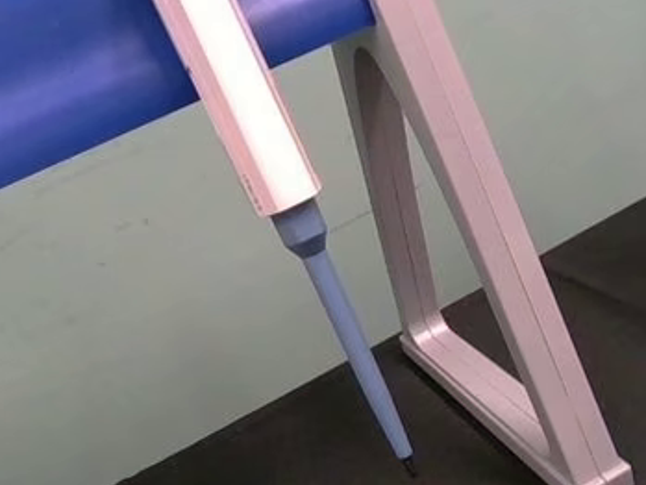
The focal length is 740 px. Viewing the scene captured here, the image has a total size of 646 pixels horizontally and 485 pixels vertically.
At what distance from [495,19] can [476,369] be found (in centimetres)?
48.1

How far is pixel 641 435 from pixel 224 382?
1.564 ft

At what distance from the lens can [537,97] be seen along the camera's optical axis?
77.4cm

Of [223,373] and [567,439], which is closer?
[567,439]

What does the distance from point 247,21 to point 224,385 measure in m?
0.515

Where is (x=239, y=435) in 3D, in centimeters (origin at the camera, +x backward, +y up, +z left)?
(-40.1, -10.7, 4.6)

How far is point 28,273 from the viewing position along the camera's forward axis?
2.069 ft

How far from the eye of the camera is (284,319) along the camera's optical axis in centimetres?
71.9

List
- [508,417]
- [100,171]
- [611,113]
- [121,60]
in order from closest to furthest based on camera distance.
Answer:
[121,60] → [508,417] → [100,171] → [611,113]

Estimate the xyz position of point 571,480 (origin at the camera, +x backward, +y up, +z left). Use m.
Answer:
(-0.274, -0.088, -0.091)

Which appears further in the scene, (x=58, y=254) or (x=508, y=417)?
(x=58, y=254)

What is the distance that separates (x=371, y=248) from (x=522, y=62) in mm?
245

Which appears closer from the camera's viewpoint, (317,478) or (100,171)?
(317,478)

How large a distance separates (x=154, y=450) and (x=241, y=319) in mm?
158

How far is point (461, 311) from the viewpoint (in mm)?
432

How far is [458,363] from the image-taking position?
0.366m

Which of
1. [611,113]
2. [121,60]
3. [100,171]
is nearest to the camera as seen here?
[121,60]

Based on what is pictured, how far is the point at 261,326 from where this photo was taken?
714 mm

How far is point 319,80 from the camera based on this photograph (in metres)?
0.682

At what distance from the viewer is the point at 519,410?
32.4 cm

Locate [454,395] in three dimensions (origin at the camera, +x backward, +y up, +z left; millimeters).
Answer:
(-360, -74, -63)

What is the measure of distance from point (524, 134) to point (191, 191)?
1.160 ft

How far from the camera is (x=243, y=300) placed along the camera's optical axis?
0.704m
